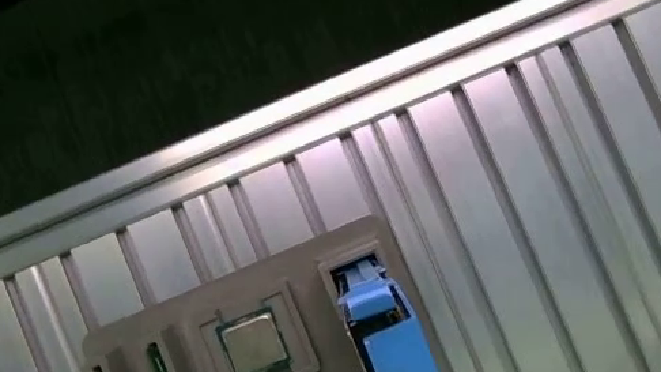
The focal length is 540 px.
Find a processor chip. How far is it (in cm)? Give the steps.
Location: (250, 338)
Endpoints: (228, 356), (279, 335)
Apparent size = √((279 - 228)² + (356 - 335)²) = 55 px
True size ≈ 3.4 cm
Depth = focal length × true size / apparent size = 540 × 3.4 / 55 = 33.4 cm
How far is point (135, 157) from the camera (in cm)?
114.0
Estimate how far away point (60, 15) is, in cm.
115.7
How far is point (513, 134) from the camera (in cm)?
35.5
